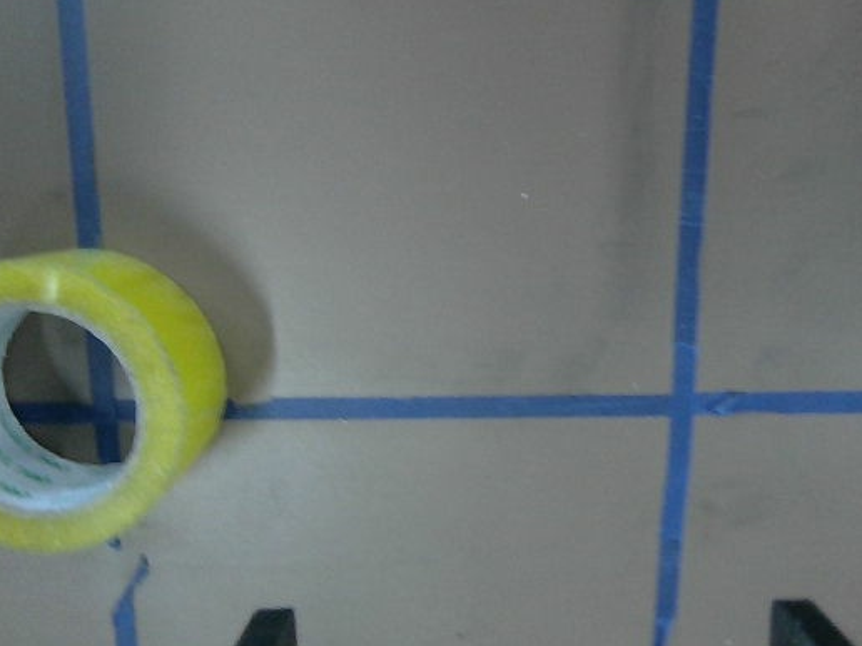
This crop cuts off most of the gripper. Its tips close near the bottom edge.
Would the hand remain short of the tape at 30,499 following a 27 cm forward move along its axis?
No
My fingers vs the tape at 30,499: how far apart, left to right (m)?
0.183 m left
